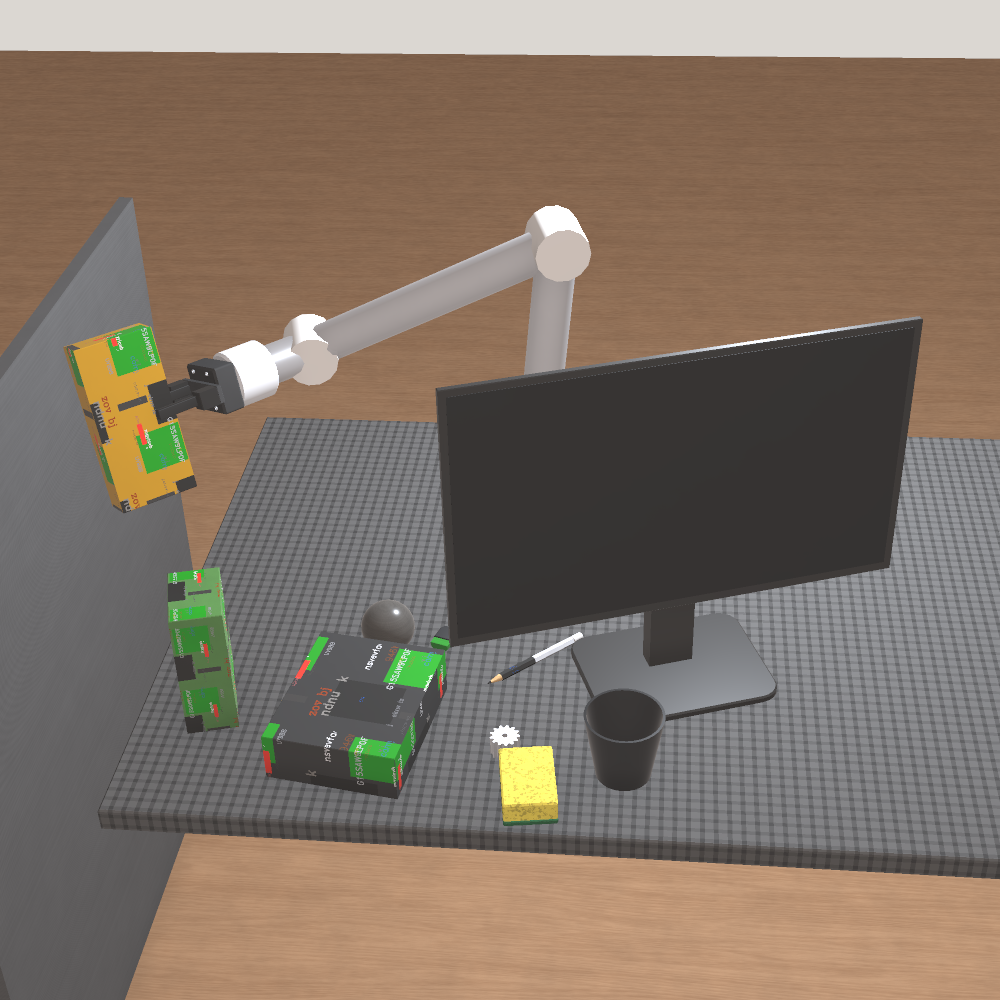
Q: Under 79 cm from the camera, the spot at pixel 709,454? Return a boolean.
A: false
Q: Under 400 cm from the camera, the sponge at 528,786? Return a boolean.
A: true
Q: Under 120 cm from the camera, the spot at pixel 363,736? Return a boolean.
A: false
Q: Under 500 cm from the camera, the plug at 441,639? Return a boolean.
A: true
Q: Under 100 cm from the camera, the box at 129,416? Return a boolean.
A: false
Q: Under 300 cm from the camera, the spot at pixel 338,222? Return a boolean.
A: false
Q: Kindly provide the distance between the plug at 441,639 and the sponge at 528,786. Answer in centimetres. Round it. Reply in plain English.
A: It's about 30 cm.
Q: Estimate how far from the lens the spot at pixel 563,233 is. Answer in centimetres. Round it. Reply in plain English.
A: It's 181 cm away.
